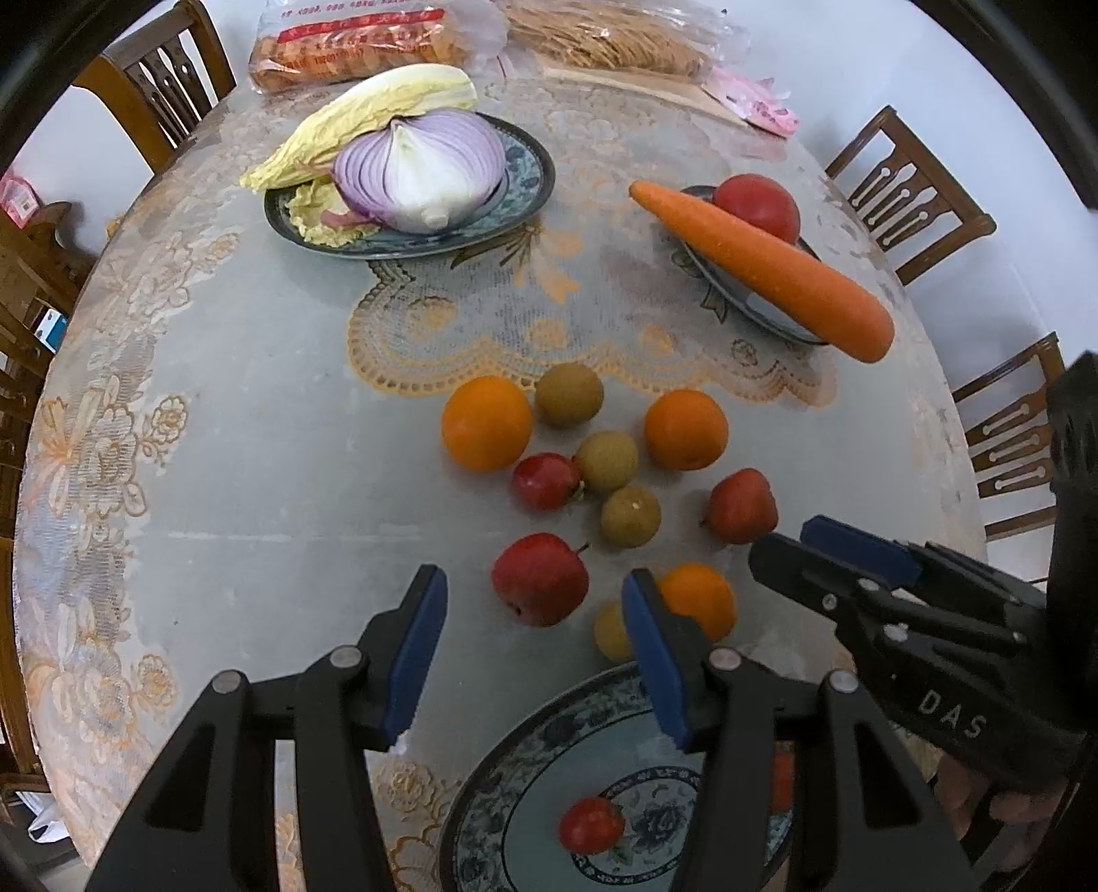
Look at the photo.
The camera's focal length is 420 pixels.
Starting above the carrot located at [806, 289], does the gripper need to move left in the image to reach the red apple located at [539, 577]?
Options: yes | no
yes
If a vertical crop line were drawn between the red apple and the carrot, which side, left or right, should you keep to retain the carrot?
Options: right | left
right
If the picture were flipped upside down, would the carrot be above the red apple?
Options: yes | no
no
